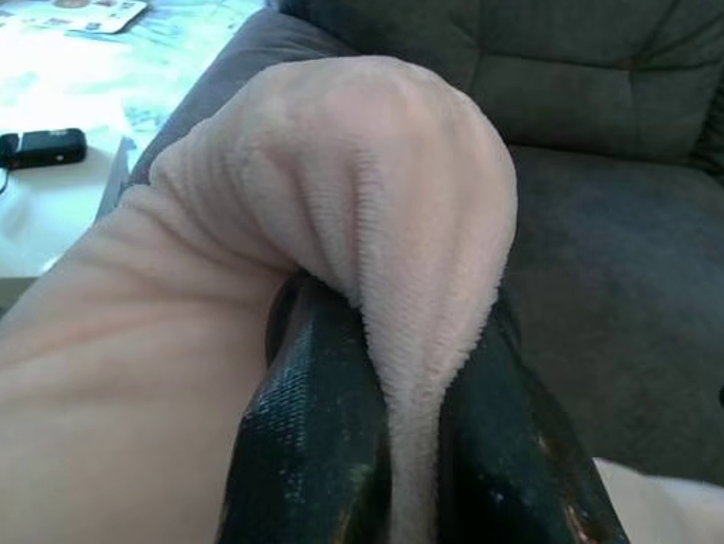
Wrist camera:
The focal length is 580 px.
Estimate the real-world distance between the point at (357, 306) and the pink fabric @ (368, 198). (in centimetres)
Somewhere around 1.3 cm.

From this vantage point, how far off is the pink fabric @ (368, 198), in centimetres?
Somewhere near 6.7 cm.

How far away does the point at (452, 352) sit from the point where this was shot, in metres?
Somewhere near 0.063 m.

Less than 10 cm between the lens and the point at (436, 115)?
yes

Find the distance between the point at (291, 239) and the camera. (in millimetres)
Close to 77 mm.

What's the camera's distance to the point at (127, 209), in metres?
Somewhere near 0.121 m.

